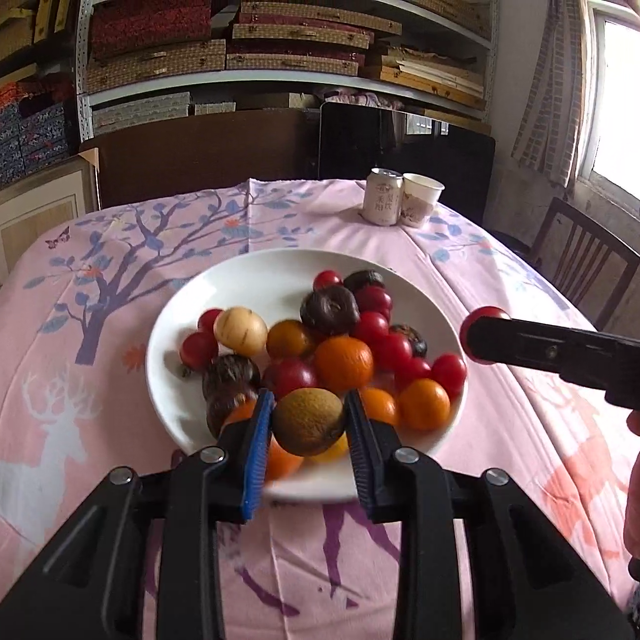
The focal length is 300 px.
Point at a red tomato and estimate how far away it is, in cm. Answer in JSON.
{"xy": [450, 372], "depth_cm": 19.8}
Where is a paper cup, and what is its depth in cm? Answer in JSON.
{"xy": [423, 192], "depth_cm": 44.6}
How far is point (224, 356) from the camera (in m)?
0.206
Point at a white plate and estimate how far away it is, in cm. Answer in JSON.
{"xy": [272, 281], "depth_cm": 31.4}
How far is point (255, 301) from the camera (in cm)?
29.7
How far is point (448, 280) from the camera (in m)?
0.372
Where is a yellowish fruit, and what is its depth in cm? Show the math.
Position in the image: (239, 330)
Endpoints: (217, 316), (265, 344)
Apparent size = √((265 − 217)² + (344 − 316)²) = 56 px
Physical size ≈ 4.0 cm
Distance = focal length × physical size / apparent size = 300 × 4.0 / 56 = 21.4 cm
